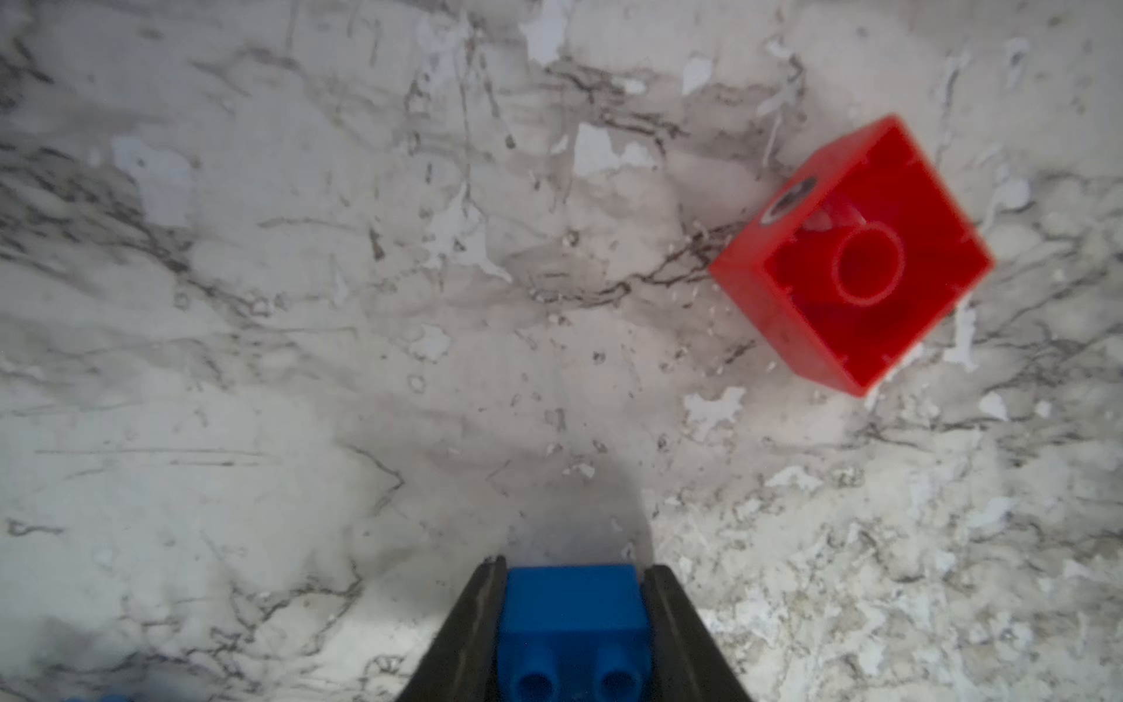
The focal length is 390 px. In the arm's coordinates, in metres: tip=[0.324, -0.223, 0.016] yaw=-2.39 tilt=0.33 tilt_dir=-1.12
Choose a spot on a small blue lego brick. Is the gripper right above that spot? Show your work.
Small blue lego brick: pixel (572, 615)
Where the gripper would land: (567, 580)
Error right in the image ≈ 0.000 m
Error up in the image ≈ 0.003 m
Image right, in the arm's axes = (cos(yaw), sin(yaw)) = (cos(-2.39), sin(-2.39)) = (-0.731, -0.683)
Image up, in the arm's axes = (-sin(yaw), cos(yaw)) = (0.683, -0.731)
Move = error right * image right + error up * image up = 0.000 * (-0.731, -0.683) + 0.003 * (0.683, -0.731) = (0.002, -0.002) m
Goal = tip + move = (0.324, -0.223) + (0.002, -0.002) = (0.326, -0.225) m
Length of the move = sqrt(0.002^2 + (-0.002)^2) = 0.003 m
Lined up (within 0.02 m)? 0.003 < 0.02, so yes
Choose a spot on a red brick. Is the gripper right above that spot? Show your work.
Red brick: pixel (851, 256)
Where the gripper would land: (567, 580)
Error right in the image ≈ 0.051 m
Error up in the image ≈ 0.070 m
Image right, in the arm's axes = (cos(yaw), sin(yaw)) = (cos(-2.39), sin(-2.39)) = (-0.731, -0.683)
Image up, in the arm's axes = (-sin(yaw), cos(yaw)) = (0.683, -0.731)
Move = error right * image right + error up * image up = 0.051 * (-0.731, -0.683) + 0.070 * (0.683, -0.731) = (0.011, -0.086) m
Goal = tip + move = (0.324, -0.223) + (0.011, -0.086) = (0.335, -0.309) m
Length of the move = sqrt(0.011^2 + (-0.086)^2) = 0.087 m
Lined up (within 0.02 m)? 0.087 >= 0.02, so no
